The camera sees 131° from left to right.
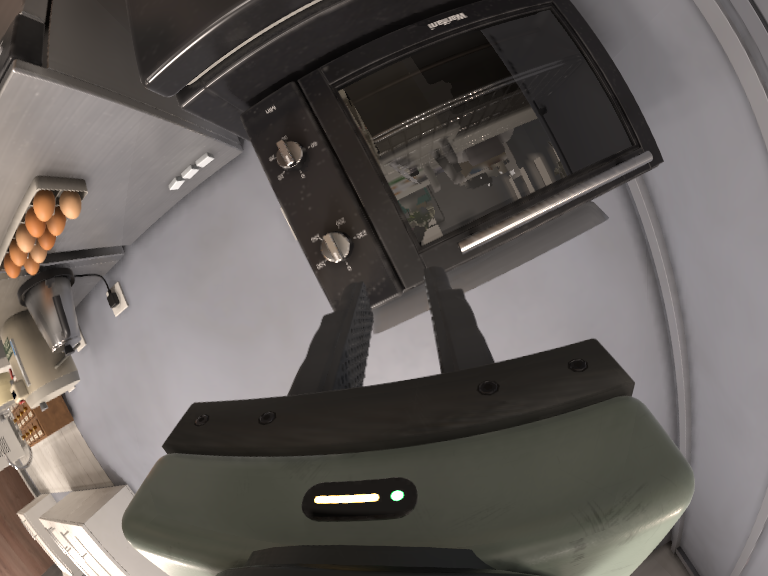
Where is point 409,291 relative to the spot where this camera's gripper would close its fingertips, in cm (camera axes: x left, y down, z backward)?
(-2.1, 0.0, -18.8)

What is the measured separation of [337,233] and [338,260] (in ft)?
0.095

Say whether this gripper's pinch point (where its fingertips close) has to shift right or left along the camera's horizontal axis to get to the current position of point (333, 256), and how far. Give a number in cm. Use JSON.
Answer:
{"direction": "left", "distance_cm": 5.6}

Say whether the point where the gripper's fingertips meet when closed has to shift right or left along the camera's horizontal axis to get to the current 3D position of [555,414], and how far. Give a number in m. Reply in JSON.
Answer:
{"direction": "right", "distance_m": 0.025}

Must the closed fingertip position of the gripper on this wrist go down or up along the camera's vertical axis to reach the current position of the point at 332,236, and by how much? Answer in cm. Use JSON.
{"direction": "up", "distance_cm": 5.3}

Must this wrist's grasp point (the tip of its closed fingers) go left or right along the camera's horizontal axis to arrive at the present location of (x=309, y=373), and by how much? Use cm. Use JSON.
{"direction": "left", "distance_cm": 3.2}

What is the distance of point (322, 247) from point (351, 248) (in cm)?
2.9

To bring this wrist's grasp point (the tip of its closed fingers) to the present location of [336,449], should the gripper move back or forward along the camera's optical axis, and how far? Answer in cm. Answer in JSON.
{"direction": "back", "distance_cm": 12.6}

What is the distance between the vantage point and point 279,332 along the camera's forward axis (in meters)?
0.754

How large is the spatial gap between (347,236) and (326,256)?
2.9 cm

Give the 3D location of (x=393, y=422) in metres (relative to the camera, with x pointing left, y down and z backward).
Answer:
(-0.002, 0.027, -0.063)

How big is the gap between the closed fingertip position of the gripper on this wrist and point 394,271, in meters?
0.168

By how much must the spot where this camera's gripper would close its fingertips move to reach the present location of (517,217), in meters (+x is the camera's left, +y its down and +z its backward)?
(-0.110, -0.066, -0.090)

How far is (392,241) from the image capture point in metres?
0.333

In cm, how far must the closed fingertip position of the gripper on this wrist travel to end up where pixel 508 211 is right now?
19.4

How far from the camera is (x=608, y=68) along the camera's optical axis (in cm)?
27.2

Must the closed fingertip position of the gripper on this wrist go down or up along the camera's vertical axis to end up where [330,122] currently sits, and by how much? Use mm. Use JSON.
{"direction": "up", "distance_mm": 177}

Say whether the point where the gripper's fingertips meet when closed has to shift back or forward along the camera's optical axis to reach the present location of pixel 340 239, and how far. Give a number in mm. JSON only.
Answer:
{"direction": "forward", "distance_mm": 141}

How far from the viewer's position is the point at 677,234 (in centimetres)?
49.7

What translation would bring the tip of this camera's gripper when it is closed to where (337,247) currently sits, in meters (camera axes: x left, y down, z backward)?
(0.052, -0.043, -0.133)
